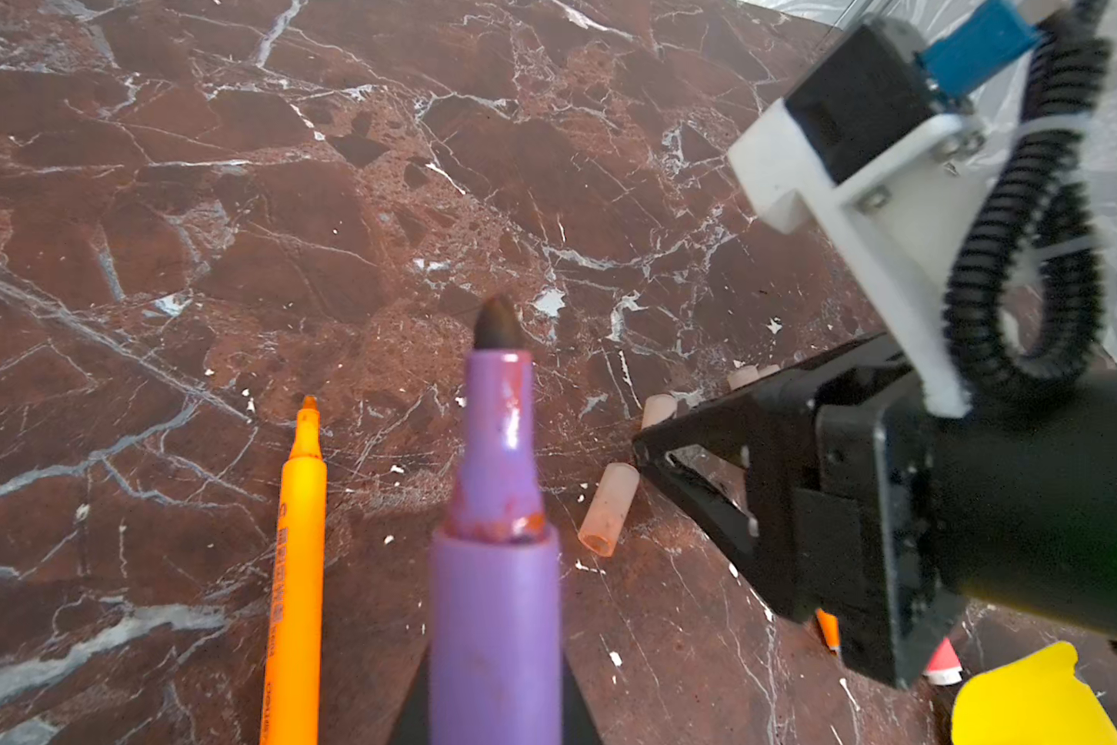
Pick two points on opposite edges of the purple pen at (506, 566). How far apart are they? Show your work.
True size ≈ 1.4 cm
Endpoints: (432, 567), (559, 566)
Size in pixels = sqrt((559 - 432)^2 + (567 - 566)^2) = 127 px
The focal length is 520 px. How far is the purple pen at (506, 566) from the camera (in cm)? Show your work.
Depth = focal length * true size / size in pixels = 520 * 1.4 / 127 = 5.7 cm
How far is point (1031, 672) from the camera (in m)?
0.24
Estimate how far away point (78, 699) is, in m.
0.15
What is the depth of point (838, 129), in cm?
13.0
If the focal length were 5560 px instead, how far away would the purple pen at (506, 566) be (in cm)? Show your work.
Depth = focal length * true size / size in pixels = 5560 * 1.4 / 127 = 61.3 cm
